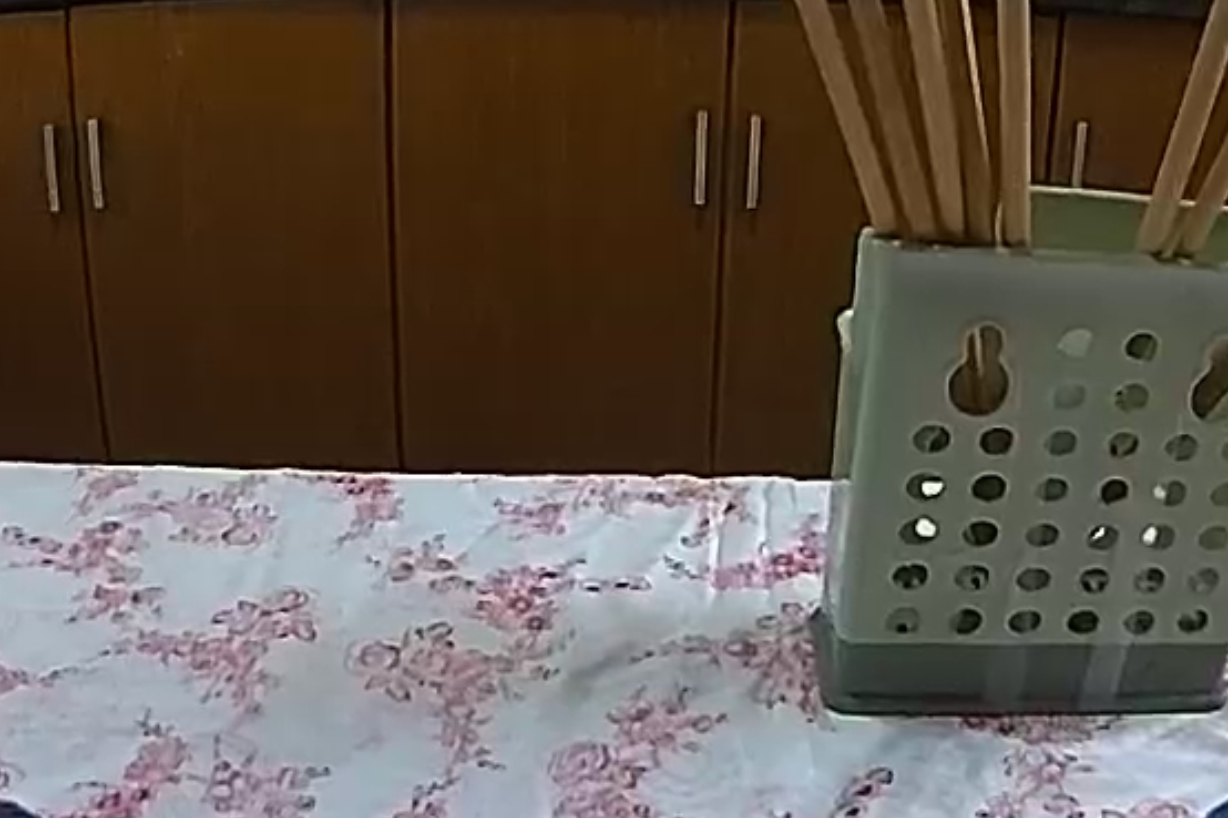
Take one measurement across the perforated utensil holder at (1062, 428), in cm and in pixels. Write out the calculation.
Actual span ≈ 15.3 cm
Edges: (1051, 711), (1102, 193)
Span in the image = √((1102 - 1051)² + (711 - 193)²) = 521 px
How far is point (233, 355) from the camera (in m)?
1.55
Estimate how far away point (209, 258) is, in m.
1.50
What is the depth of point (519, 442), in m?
1.60
